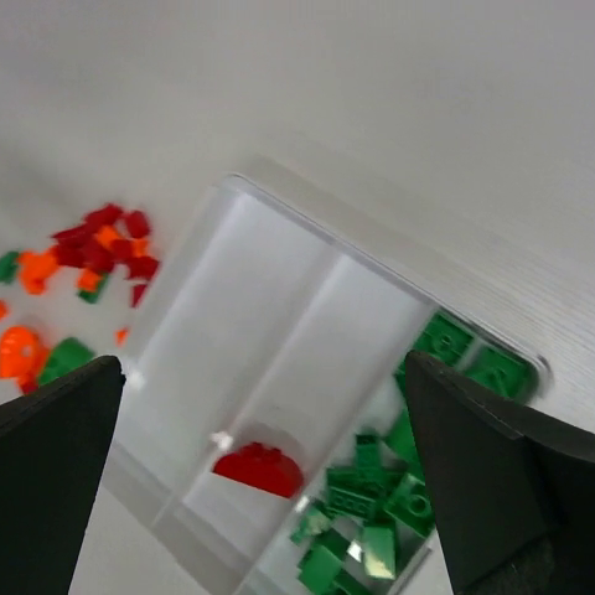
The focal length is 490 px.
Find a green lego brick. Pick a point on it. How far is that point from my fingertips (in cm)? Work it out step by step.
Where the fingertips would meet: pixel (261, 364), depth ≈ 14.9 cm
Green lego brick: pixel (445, 337), depth ≈ 32.6 cm
Forward = object depth - fingertip depth = 32.6 - 14.9 = 17.7 cm
Right of the fingertips ≈ 11.6 cm
Down from the fingertips ≈ 0.5 cm
Straight-line distance = √(forward² + right² + down²) = √(17.7² + 11.6² + 0.5²) = 21.2 cm
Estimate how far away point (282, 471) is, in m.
0.35
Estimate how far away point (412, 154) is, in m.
0.37
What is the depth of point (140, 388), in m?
0.42
